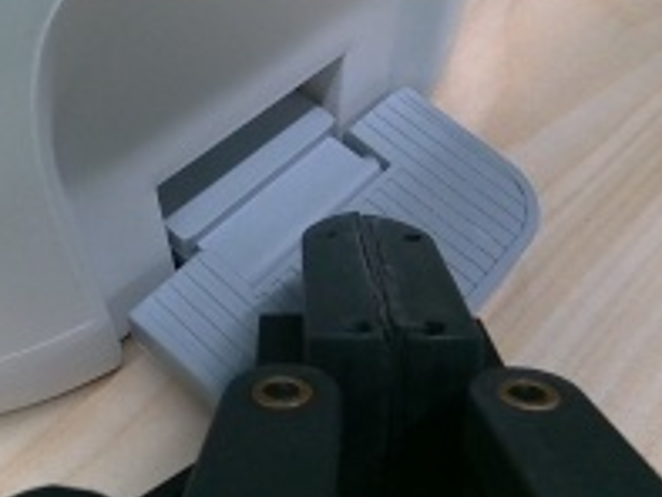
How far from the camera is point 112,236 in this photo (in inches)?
3.80

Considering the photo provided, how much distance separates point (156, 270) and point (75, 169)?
0.116ft

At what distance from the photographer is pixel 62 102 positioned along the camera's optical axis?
0.236ft

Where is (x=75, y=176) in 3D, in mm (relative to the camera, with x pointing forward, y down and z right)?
(82, -8, -29)

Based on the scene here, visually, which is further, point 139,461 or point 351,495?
point 139,461

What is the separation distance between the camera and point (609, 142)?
15.5 cm

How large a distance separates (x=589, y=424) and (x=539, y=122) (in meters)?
0.105

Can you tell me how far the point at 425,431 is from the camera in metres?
0.077

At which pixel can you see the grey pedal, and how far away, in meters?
[441, 183], 0.130 meters

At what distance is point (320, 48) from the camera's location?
10.9cm

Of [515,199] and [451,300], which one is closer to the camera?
[451,300]

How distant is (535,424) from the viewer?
6.6cm

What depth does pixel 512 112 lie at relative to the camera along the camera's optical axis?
6.30 inches

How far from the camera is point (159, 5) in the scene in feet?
0.236

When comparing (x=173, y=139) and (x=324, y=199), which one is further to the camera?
(x=324, y=199)

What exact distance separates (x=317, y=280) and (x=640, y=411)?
0.206 feet

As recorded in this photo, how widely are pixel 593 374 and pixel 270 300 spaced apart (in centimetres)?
5.5

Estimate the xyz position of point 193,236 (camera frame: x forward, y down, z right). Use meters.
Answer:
(0.119, -0.002, -0.023)
